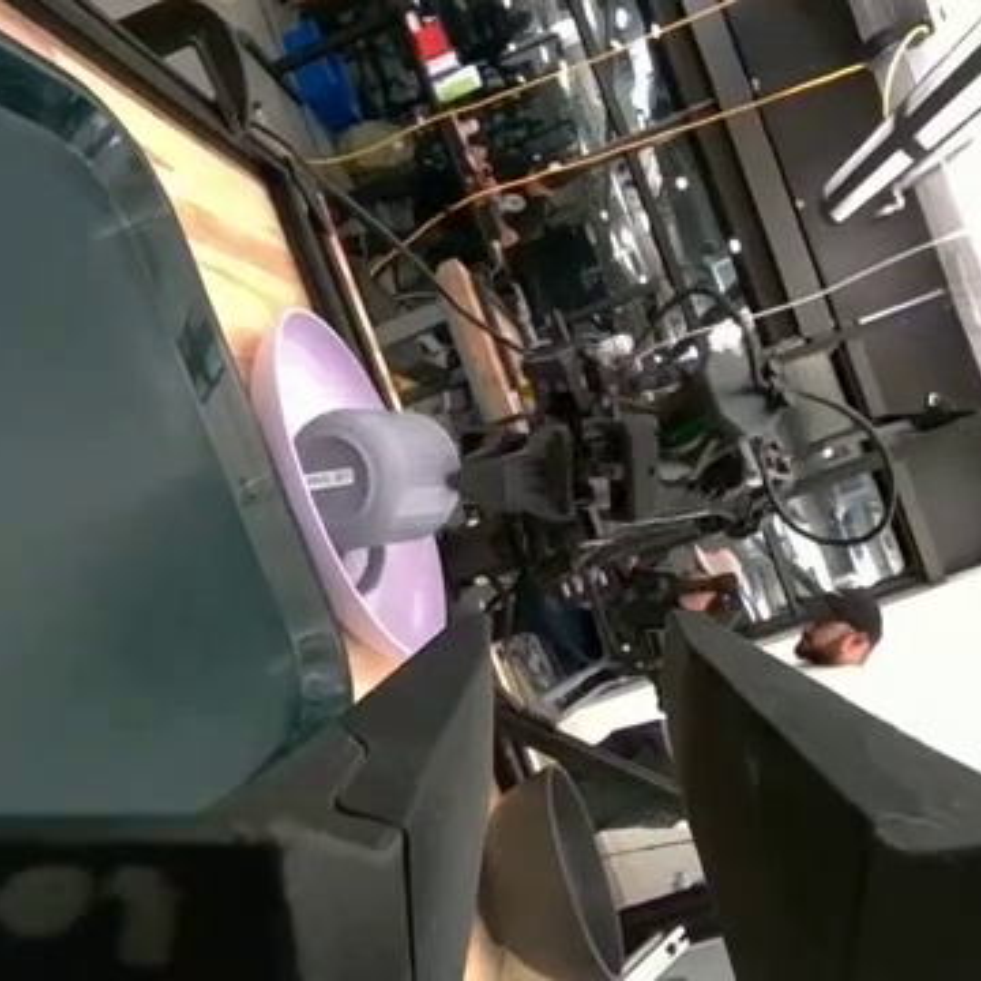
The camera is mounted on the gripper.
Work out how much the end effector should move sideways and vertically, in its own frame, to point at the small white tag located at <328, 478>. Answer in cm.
11.9 to the left and 11.3 down
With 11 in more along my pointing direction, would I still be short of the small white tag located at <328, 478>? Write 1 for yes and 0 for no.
1
